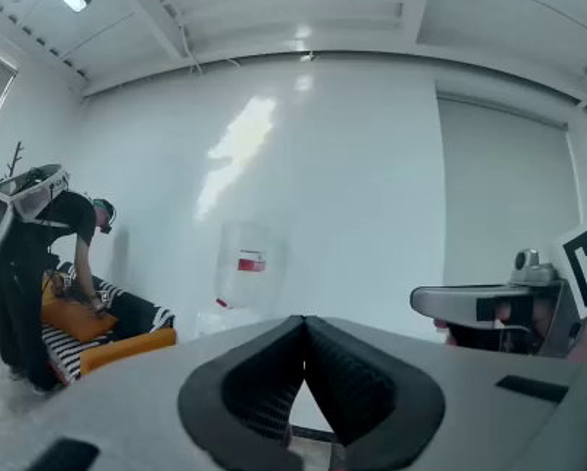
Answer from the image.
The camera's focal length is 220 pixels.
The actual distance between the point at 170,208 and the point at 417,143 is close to 180 cm.
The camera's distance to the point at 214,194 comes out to 146 cm.
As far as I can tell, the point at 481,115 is 125 cm from the camera.
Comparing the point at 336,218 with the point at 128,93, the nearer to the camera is the point at 336,218.
